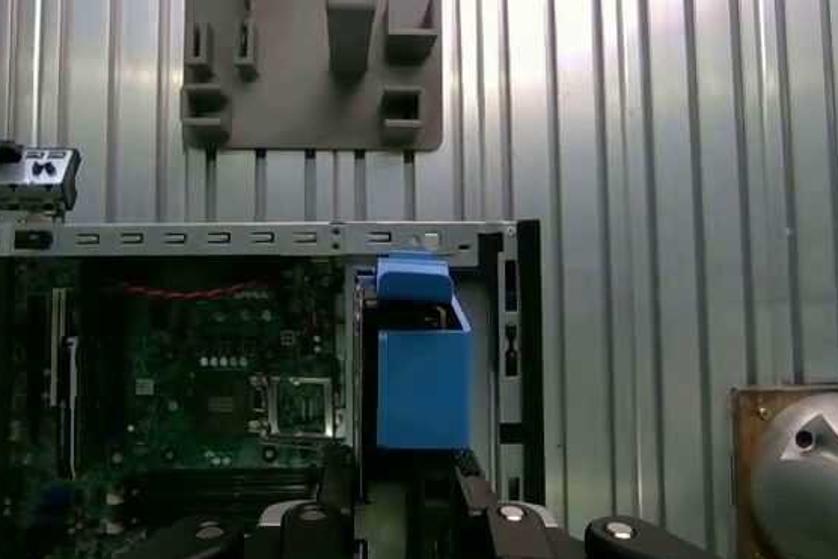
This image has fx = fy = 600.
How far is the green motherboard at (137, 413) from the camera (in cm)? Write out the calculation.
Physical size ~ 24.7 cm
Edge pixels: (12, 414), (342, 412)
Size in pixels = sqrt((342 - 12)**2 + (414 - 412)**2) = 330 px
Distance from the camera = focal length * physical size / size in pixels = 600 * 24.7 / 330 = 44.9 cm
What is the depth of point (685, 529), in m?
0.471
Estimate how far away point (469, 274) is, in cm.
31.9
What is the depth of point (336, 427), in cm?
44.6
